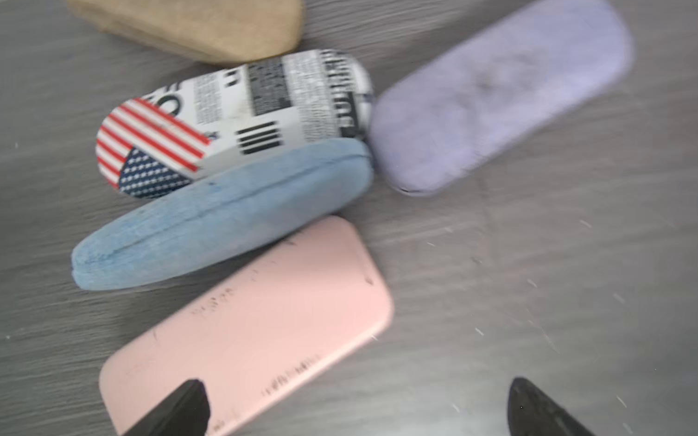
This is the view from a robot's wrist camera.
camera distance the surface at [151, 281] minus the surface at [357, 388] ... -3.5 cm
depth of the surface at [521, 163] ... 20.2 cm
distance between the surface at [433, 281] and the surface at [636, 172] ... 14.7 cm
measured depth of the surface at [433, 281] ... 19.4 cm
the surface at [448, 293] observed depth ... 19.3 cm
